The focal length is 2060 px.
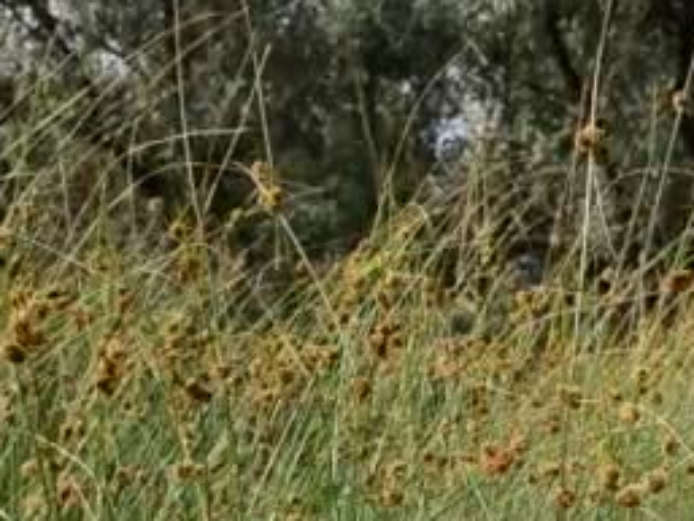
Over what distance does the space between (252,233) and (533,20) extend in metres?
1.98

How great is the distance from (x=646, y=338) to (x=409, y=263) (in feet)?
3.16

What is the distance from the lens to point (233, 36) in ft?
35.8

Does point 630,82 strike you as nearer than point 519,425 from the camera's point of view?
No

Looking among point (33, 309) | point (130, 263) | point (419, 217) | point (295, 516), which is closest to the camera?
point (33, 309)

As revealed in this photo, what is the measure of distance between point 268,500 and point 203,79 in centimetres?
786

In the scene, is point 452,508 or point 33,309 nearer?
point 33,309

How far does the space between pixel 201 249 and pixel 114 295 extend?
401 millimetres

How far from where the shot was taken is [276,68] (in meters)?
11.1

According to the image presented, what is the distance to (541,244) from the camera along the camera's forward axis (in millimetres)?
9809

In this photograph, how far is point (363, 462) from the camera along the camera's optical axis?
253 centimetres

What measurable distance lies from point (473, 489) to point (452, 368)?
32cm

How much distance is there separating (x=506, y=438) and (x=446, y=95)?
27.2 ft

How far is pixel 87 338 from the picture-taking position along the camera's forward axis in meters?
2.98

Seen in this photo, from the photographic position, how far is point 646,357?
3.20 m

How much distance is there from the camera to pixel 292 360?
7.93 ft

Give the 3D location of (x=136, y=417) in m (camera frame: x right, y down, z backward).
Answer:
(-0.28, 0.21, -2.78)

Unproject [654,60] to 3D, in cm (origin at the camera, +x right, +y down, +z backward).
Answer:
(165, -107, -1097)

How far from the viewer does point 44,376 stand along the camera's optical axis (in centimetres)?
271

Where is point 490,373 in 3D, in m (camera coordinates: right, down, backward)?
(0.21, 0.17, -3.07)

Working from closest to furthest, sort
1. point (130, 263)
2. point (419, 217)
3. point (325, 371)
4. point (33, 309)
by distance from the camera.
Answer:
point (33, 309) < point (325, 371) < point (419, 217) < point (130, 263)

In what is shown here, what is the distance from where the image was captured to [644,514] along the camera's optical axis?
2.49 meters

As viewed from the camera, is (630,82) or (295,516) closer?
(295,516)
